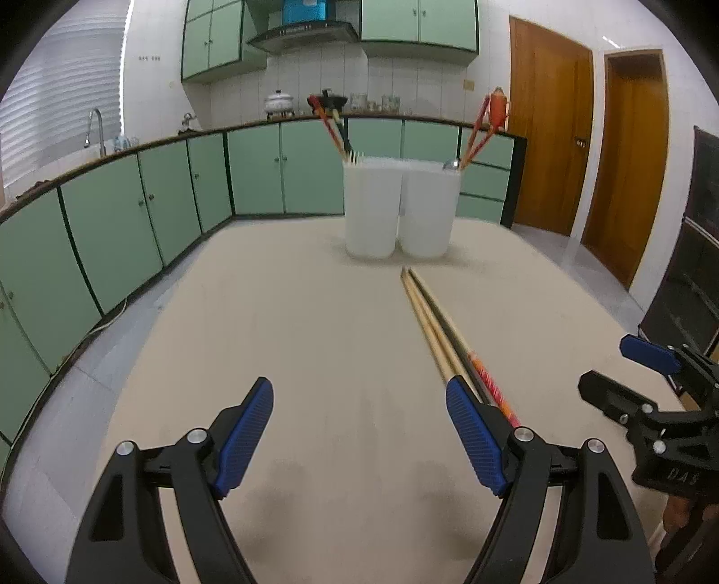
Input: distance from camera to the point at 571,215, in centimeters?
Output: 196.3 cm
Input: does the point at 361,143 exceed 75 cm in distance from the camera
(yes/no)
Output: yes
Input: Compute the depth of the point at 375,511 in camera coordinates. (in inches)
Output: 4.8 in
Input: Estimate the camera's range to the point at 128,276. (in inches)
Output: 40.7 in
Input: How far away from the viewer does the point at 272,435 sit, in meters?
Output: 0.158 m
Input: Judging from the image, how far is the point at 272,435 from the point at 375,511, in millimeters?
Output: 81 mm
